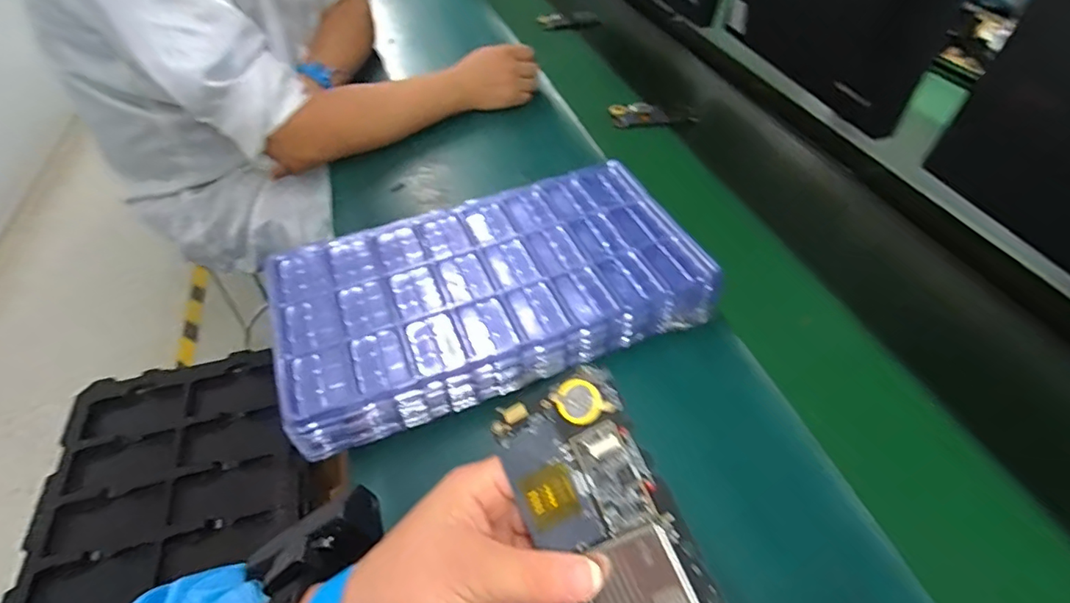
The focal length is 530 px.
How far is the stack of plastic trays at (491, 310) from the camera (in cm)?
51.3
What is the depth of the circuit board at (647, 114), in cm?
80.6
